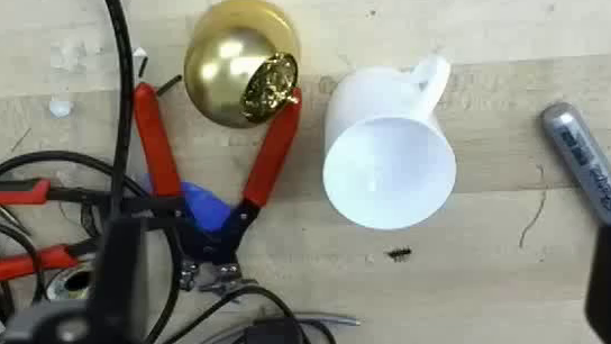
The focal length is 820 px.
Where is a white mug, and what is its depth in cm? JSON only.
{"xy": [389, 162], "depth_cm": 45.8}
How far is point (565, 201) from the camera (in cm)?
54.8
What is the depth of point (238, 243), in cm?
57.8
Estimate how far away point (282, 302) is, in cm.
59.3
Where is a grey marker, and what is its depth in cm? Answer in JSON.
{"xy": [568, 134], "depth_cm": 50.5}
